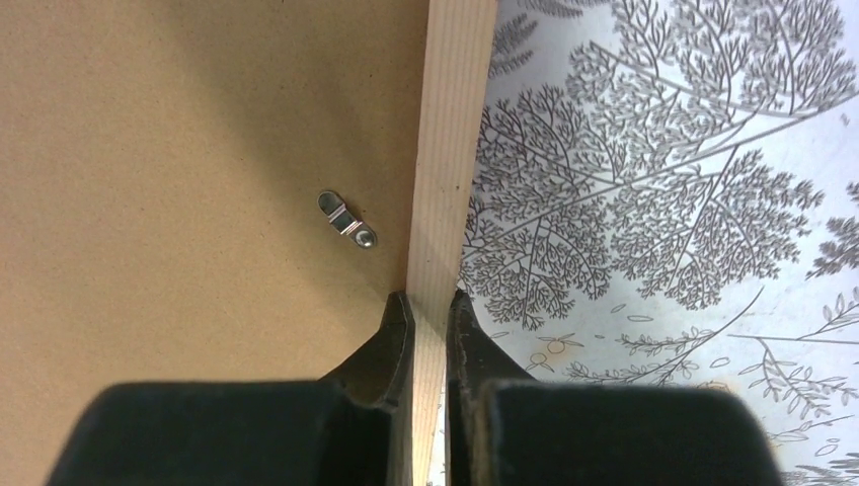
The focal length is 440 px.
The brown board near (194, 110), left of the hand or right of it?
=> left
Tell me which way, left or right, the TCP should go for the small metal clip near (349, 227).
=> left
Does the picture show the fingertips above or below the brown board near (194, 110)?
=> below
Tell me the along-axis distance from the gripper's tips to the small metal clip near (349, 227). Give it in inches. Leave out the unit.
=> 0.7
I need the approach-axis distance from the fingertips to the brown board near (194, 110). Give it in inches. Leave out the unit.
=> 1.4
